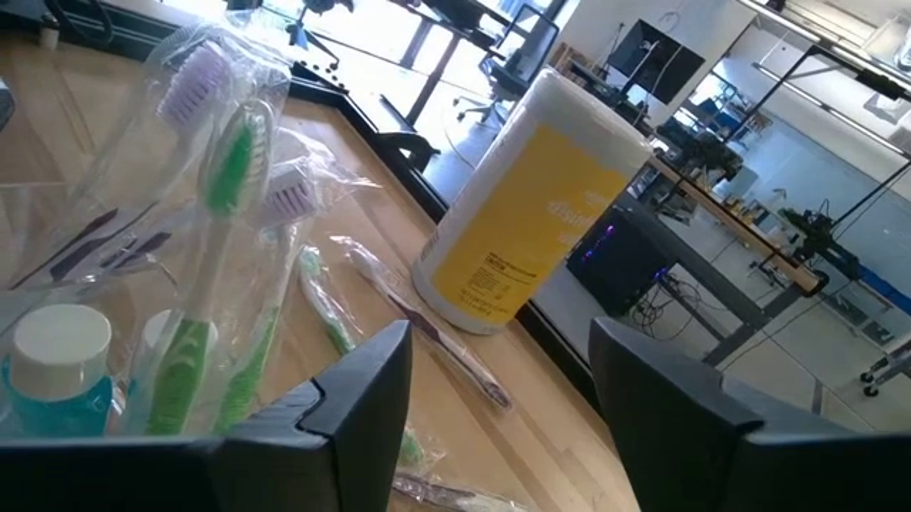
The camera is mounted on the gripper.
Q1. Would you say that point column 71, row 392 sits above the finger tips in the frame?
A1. No.

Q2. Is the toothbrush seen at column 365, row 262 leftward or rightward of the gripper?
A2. Left.

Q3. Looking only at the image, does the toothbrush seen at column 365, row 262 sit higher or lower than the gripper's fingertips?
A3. Higher.

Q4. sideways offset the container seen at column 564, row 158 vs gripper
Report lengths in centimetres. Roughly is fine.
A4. Right by 6 cm.

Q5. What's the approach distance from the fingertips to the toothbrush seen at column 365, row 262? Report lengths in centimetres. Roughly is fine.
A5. ~28 cm.

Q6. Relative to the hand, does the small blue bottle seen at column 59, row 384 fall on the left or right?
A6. Left.

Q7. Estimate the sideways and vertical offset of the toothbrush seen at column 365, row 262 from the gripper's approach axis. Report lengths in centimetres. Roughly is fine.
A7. Left by 10 cm, down by 9 cm.

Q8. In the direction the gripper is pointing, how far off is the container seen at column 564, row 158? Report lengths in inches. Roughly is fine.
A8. ~10 in.

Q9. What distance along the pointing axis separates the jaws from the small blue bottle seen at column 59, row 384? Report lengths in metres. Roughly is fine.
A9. ~0.01 m.

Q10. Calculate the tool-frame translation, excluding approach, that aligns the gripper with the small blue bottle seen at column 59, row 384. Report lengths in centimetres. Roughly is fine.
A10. Left by 12 cm, down by 2 cm.

